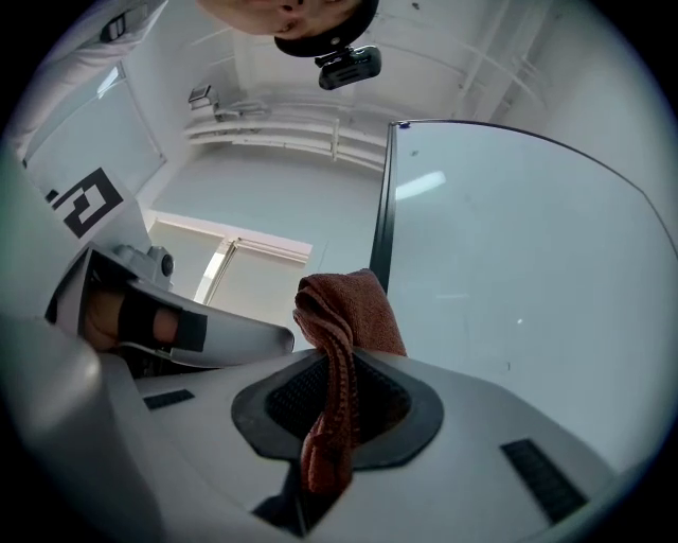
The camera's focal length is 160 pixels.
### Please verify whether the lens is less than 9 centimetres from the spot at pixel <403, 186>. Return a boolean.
false

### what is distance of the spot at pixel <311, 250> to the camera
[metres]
approx. 1.201 metres

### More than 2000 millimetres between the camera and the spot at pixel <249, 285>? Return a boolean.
false

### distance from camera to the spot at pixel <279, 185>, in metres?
approx. 1.447 metres

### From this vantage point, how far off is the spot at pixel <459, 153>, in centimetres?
approx. 20.4 centimetres

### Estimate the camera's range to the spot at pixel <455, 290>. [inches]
approx. 4.8 inches

